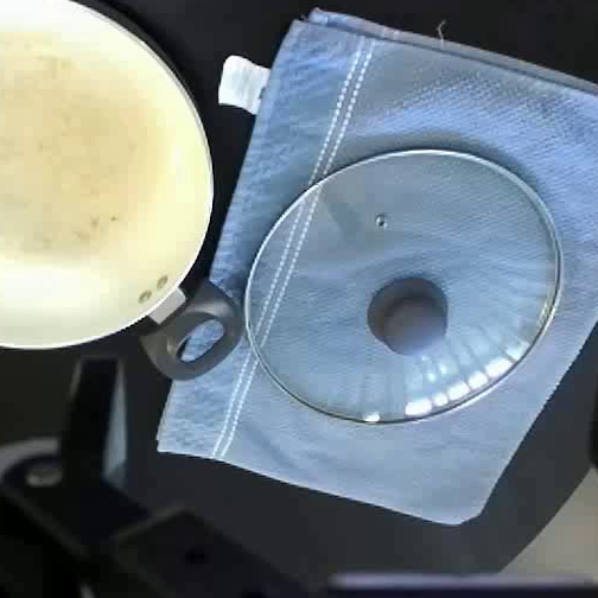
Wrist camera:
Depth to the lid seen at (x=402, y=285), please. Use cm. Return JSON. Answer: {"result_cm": 69.5}
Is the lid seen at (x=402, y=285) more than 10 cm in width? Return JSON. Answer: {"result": true}
